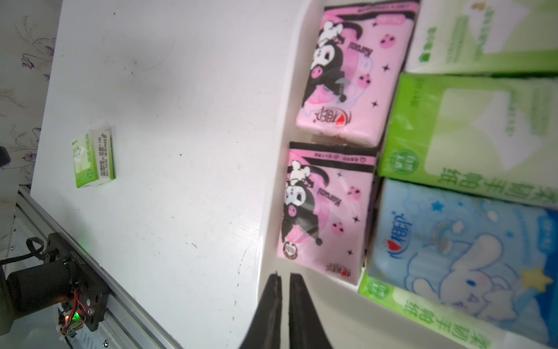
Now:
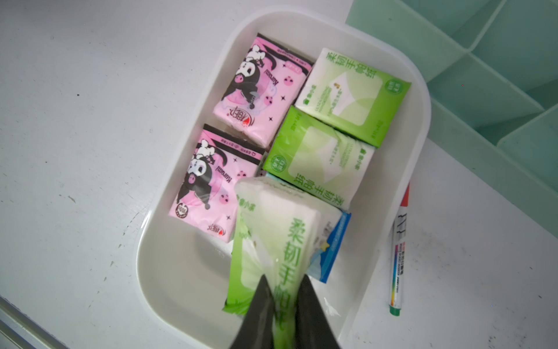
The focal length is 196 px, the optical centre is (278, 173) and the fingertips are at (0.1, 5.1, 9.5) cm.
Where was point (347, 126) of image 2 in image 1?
[523, 61]
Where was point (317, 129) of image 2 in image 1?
[460, 89]
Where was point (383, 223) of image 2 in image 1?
out of view
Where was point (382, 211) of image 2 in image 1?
out of view
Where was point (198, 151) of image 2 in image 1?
[291, 176]
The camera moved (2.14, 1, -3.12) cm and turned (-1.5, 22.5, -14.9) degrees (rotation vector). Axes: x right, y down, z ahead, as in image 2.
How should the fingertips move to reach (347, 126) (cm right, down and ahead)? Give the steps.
Match in image 1: (523, 61)
Lens distortion: small
With the camera's turn undone = (523, 61) rotated by (1.5, -22.5, 14.9) degrees = (401, 129)
Shift in x = 401 - 347 = 54 px
Pixels from centre = 401 - 278 = 123 px
Depth = (focal length * move right - pixels from centre * move ahead) / shift = (196 * 2.14 - 123 * (-3.12)) / 54 = (419.44 - (-383.76)) / 54 = 803.2 / 54 = 14.9 cm
Right of the camera ≈ 5.2 cm
Down from the camera ≈ -3.4 cm
Offset = (right, down, depth) - fingertips = (5.2, -3.4, 14.9) - (0.1, 5.1, 9.5) = (5.1, -8.5, 5.4) cm
Is that point where the fingertips would close? no
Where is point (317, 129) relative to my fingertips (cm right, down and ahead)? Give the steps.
Match in image 1: (460, 89)
Lens distortion: small
With the camera's turn undone = (460, 89) rotated by (1.5, -22.5, 14.9) degrees = (363, 133)
Shift in x = 363 - 317 = 46 px
Pixels from centre = 363 - 278 = 85 px
Depth = (focal length * move right - pixels from centre * move ahead) / shift = (196 * 2.14 - 85 * (-3.12)) / 46 = (419.44 - (-265.2)) / 46 = 684.64 / 46 = 14.9 cm
Right of the camera = (x - centre x) * depth / focal length = (317 - 278) * 14.9 / 196 = 3.0 cm
Down from the camera = (y - centre y) * depth / focal length = (129 - 173) * 14.9 / 196 = -3.3 cm
Offset = (right, down, depth) - fingertips = (3.0, -3.3, 14.9) - (0.1, 5.1, 9.5) = (2.9, -8.4, 5.4) cm
Is that point where the fingertips would close? no
